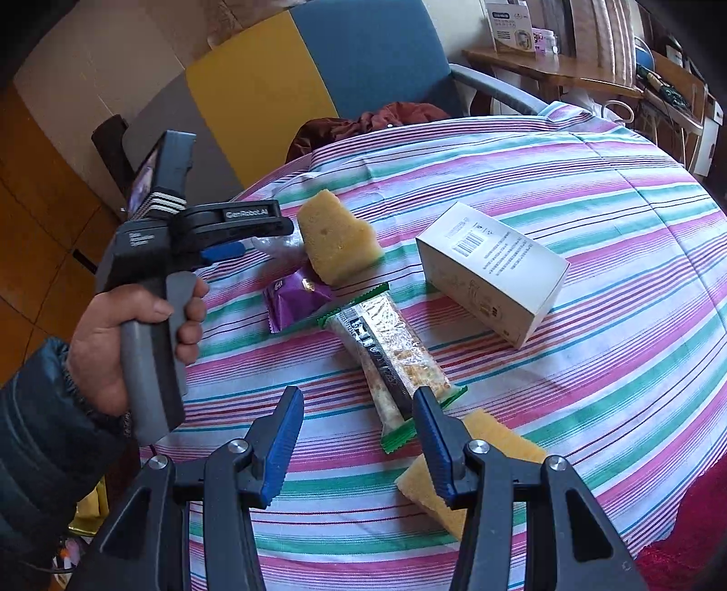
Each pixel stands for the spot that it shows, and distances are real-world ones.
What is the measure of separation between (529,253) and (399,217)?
0.150m

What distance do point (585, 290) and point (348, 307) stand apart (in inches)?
7.61

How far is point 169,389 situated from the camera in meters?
0.144

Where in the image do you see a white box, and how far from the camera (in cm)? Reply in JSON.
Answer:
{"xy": [490, 268], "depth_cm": 15.2}

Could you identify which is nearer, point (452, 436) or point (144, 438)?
point (452, 436)

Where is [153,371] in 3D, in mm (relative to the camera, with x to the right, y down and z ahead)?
(-125, 33, 136)

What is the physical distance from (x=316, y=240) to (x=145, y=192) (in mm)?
140

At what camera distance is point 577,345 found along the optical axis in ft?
0.500

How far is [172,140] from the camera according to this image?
135 millimetres

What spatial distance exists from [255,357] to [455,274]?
0.586 ft

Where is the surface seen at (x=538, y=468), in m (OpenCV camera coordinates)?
(0.058, 0.048, 0.066)

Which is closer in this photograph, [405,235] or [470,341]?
[470,341]

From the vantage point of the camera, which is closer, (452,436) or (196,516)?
(452,436)

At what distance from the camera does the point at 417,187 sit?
0.919 ft

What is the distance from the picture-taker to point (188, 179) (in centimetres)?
74.5

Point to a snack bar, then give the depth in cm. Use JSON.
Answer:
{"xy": [390, 359], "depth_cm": 17.0}

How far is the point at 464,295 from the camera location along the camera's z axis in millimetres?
184

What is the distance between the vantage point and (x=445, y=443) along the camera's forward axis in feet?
0.255

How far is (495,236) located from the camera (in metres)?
0.162
